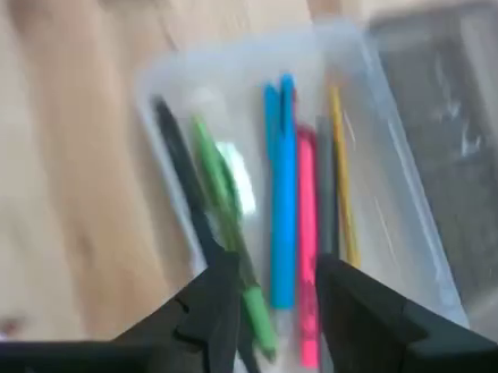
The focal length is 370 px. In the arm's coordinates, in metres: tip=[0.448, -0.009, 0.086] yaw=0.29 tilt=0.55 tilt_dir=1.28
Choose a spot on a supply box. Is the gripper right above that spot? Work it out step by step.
Supply box: pixel (276, 201)
Going straight down, the gripper lands at: (208, 253)
Gap right in the picture ≈ 0.039 m
Gap up in the picture ≈ 0.028 m
Picture right, in the arm's axes = (cos(yaw), sin(yaw)) = (cos(0.29), sin(0.29)) = (0.958, 0.286)
Picture up, in the arm's axes = (-sin(yaw), cos(yaw)) = (-0.286, 0.958)
Move = gap right * picture right + gap up * picture up = 0.039 * (0.958, 0.286) + 0.028 * (-0.286, 0.958) = (0.029, 0.038) m
New position = tip + move = (0.448, -0.009) + (0.029, 0.038) = (0.477, 0.029) m
Length of the move = sqrt(0.029^2 + 0.038^2) = 0.048 m
Lined up (within 0.02 m)? 0.048 >= 0.02, so no
